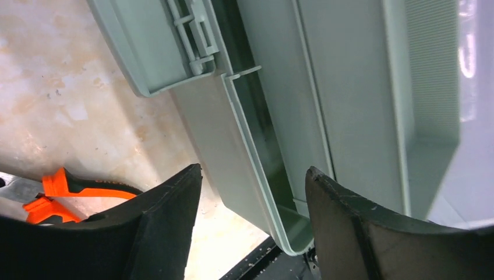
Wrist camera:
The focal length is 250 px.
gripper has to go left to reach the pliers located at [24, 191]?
yes
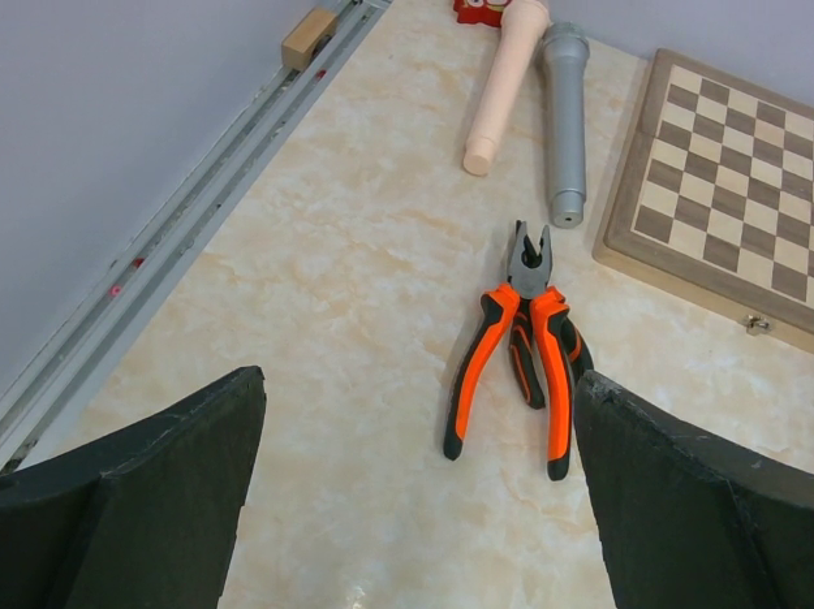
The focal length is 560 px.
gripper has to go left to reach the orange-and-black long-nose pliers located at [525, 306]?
no
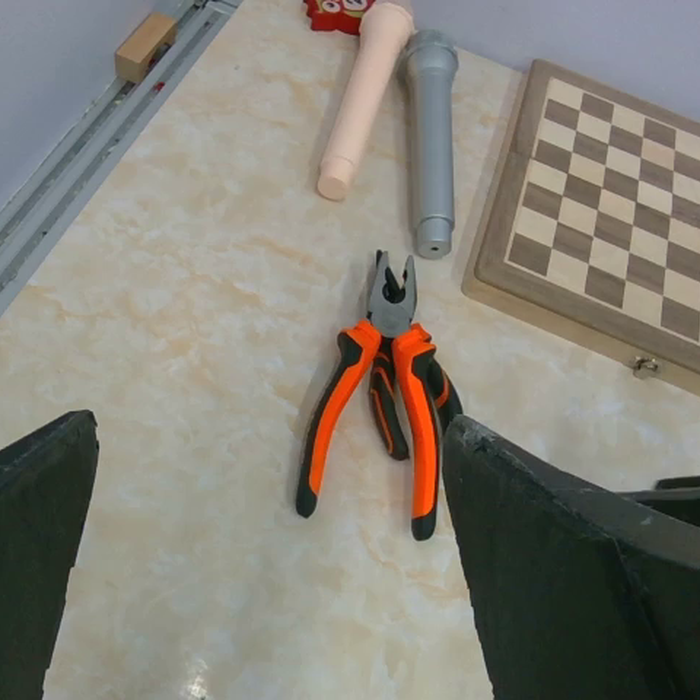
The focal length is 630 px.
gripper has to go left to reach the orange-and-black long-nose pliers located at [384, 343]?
no
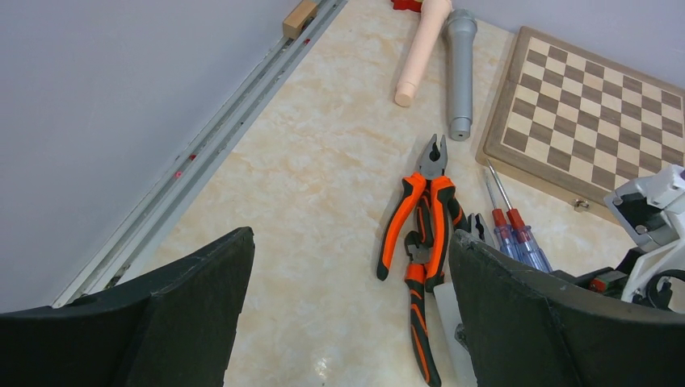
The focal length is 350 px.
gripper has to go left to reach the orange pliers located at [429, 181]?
no
